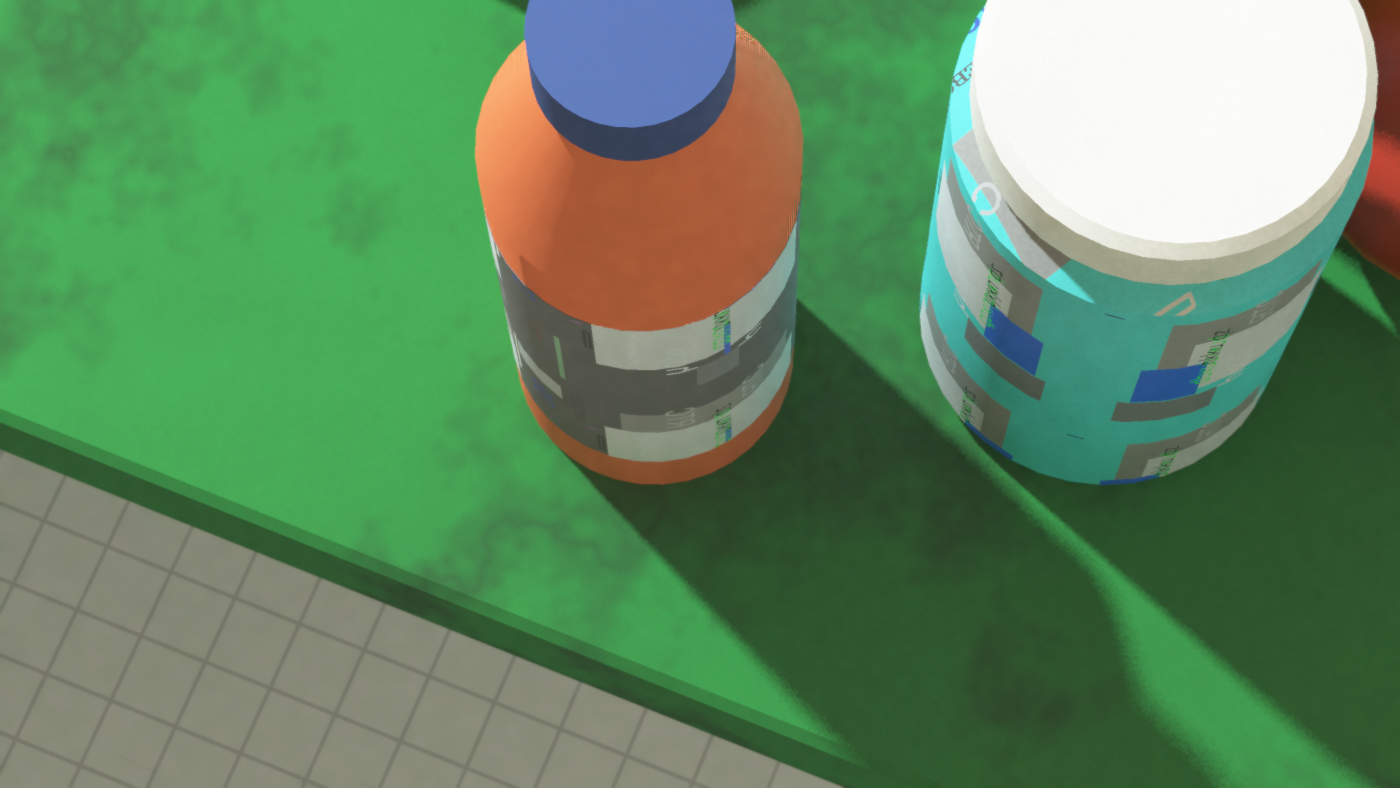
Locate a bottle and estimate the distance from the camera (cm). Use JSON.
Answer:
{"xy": [645, 230], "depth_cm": 50.2}

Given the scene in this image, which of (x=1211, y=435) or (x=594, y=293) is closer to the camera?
(x=594, y=293)

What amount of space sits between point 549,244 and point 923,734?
136 millimetres

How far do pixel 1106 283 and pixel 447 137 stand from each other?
6.47 inches

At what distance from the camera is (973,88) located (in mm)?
511

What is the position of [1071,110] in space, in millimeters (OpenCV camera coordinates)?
(55, -42, 504)

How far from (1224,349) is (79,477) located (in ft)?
0.740

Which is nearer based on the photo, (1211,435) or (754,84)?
(754,84)

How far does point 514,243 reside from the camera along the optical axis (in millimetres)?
516

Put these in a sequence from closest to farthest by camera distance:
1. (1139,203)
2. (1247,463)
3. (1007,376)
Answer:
(1139,203) → (1007,376) → (1247,463)

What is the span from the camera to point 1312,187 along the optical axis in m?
0.500

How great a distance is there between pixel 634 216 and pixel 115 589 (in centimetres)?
103.2

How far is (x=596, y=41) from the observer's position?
478 millimetres

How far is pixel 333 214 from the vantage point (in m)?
0.628

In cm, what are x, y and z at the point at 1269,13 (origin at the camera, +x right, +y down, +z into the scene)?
(8.6, -5.7, 50.8)

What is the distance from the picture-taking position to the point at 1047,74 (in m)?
0.505

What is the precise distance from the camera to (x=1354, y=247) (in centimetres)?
60.2

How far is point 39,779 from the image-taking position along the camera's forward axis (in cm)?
147.0
